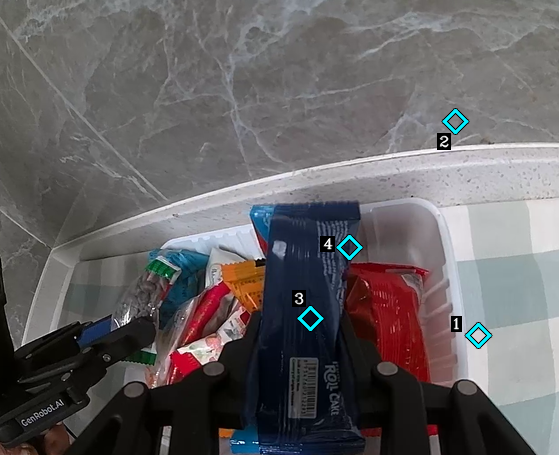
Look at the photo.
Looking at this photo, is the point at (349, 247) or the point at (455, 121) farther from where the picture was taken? the point at (455, 121)
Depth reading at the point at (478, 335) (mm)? around 130 millimeters
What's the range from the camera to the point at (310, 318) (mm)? around 102 millimeters
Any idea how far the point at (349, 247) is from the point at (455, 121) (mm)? around 124 millimeters
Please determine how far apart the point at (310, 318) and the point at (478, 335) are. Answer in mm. around 130 millimeters
